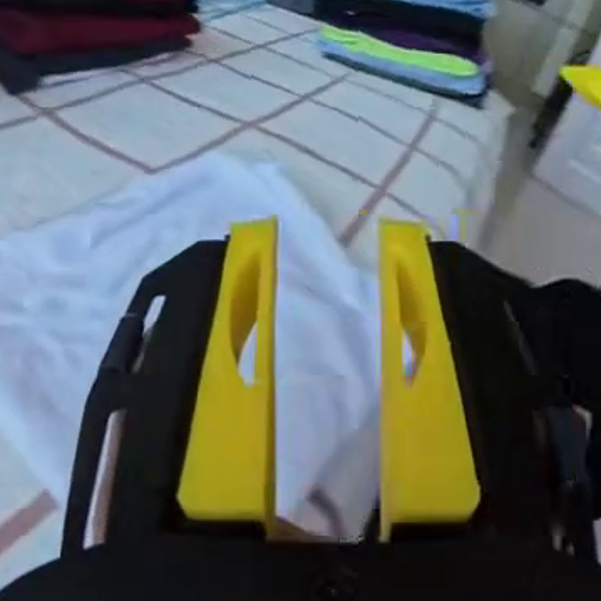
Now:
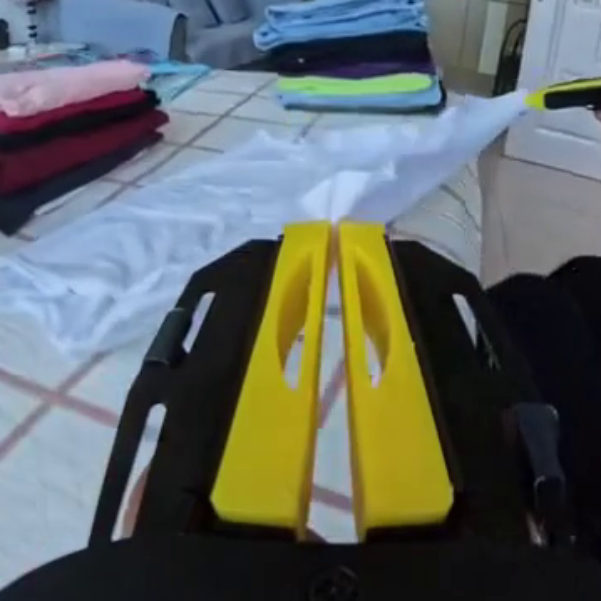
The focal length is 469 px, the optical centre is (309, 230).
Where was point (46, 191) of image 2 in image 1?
[60, 63]
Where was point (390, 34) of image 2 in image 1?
[447, 11]
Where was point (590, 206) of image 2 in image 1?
[599, 247]
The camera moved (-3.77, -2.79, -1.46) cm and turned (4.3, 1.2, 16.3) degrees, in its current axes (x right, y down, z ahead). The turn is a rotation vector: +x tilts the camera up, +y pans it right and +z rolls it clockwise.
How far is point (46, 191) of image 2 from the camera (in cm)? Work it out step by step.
In image 1: (60, 63)
Lens distortion: too large to triangulate
Estimated depth ≈ 61.9 cm
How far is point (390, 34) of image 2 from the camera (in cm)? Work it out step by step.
In image 1: (447, 11)
Lens distortion: too large to triangulate
Estimated depth ≈ 101.6 cm
